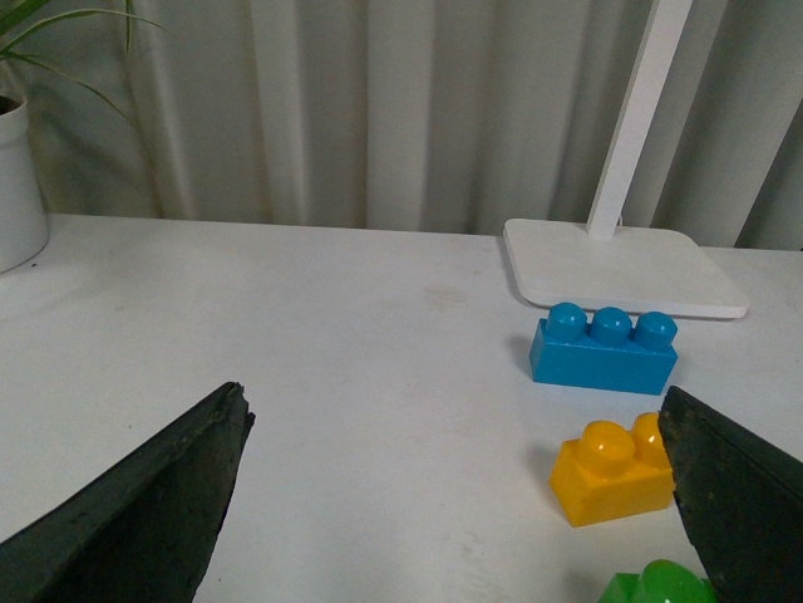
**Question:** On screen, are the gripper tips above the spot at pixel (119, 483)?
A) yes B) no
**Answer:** A

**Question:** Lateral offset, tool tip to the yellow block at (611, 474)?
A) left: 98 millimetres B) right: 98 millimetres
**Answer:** B

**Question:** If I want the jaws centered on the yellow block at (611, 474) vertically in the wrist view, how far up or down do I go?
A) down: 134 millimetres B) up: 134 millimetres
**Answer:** A

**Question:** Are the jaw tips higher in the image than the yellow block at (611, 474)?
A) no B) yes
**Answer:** B

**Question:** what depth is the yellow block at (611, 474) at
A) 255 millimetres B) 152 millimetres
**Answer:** A

